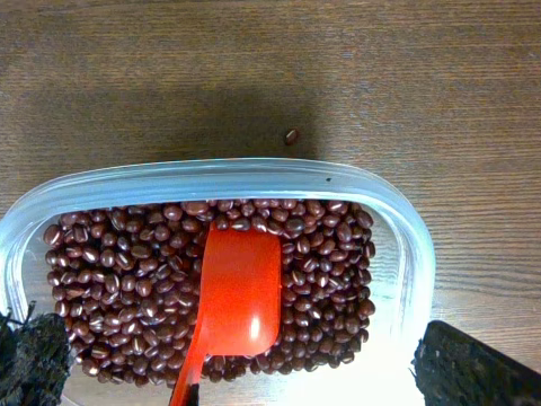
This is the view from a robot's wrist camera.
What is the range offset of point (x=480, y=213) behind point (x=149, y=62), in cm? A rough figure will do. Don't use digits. Five centimetres.
